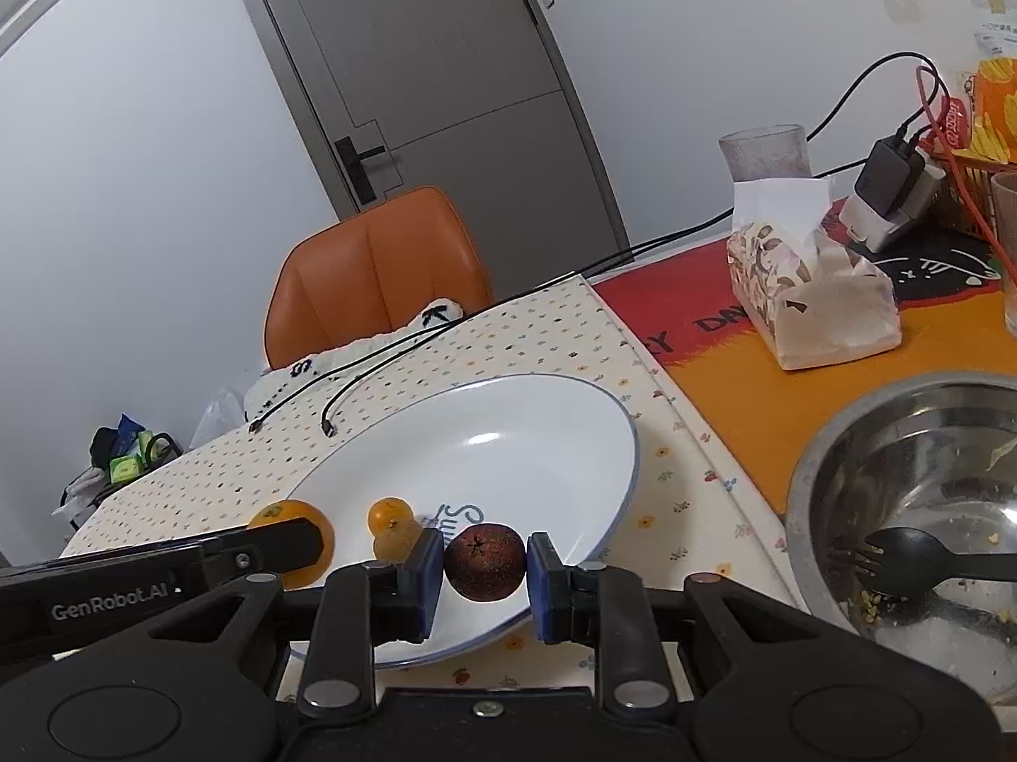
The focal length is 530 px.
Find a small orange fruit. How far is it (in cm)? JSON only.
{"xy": [390, 516], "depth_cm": 26.9}
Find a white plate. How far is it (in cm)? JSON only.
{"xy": [508, 429], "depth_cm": 31.3}
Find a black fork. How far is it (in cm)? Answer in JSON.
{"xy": [899, 557], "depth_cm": 14.5}
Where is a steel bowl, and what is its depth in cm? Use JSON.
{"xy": [827, 457], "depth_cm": 15.8}
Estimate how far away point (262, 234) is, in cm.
161.0
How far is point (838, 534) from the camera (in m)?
0.155
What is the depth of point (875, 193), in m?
0.341
